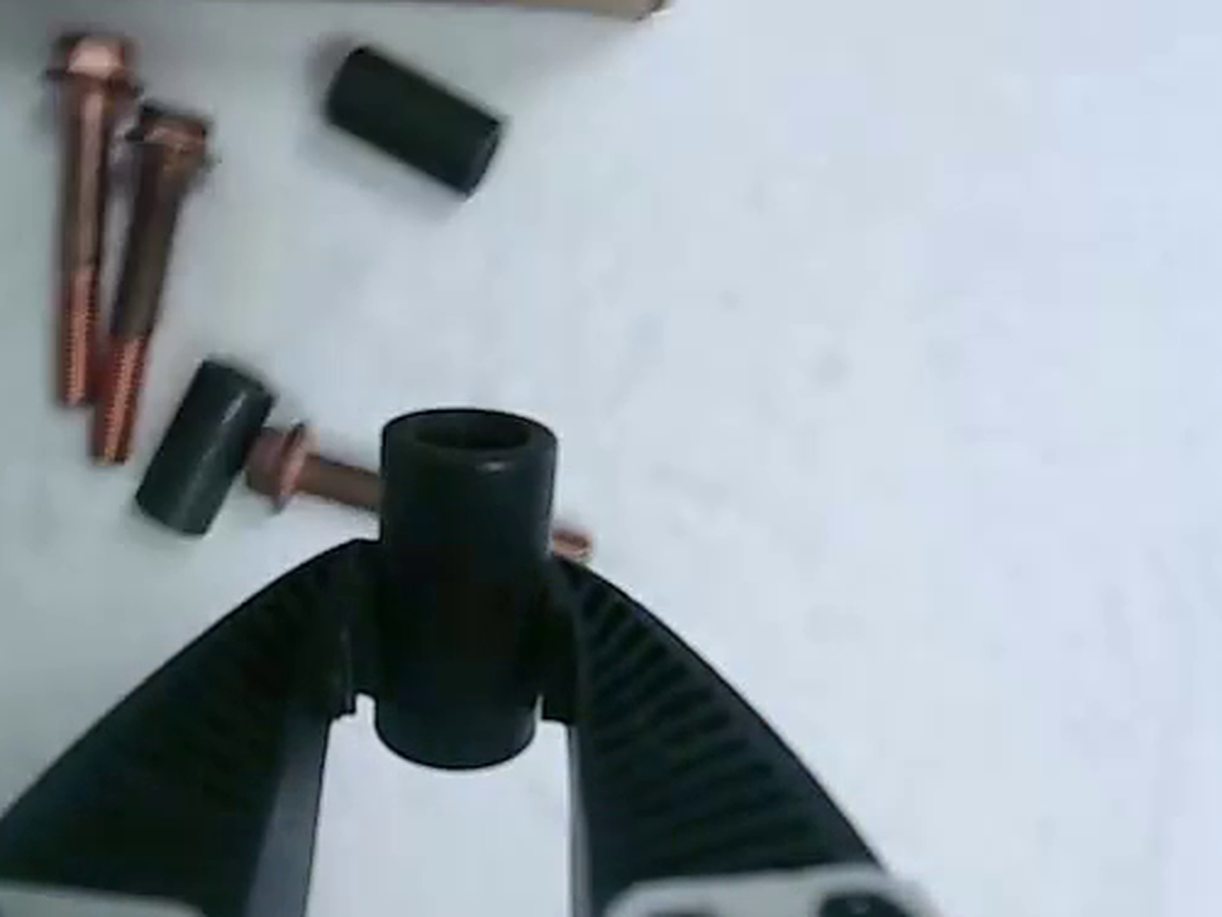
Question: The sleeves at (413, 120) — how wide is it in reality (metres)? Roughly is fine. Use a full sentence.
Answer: The breadth of the sleeves at (413, 120) is about 0.02 m.

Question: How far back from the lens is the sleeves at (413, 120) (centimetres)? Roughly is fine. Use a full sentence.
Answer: The sleeves at (413, 120) sits 22 cm from the camera.

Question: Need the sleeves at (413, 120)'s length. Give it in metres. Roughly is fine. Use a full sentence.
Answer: In real life, the sleeves at (413, 120) is about 0.04 m long.

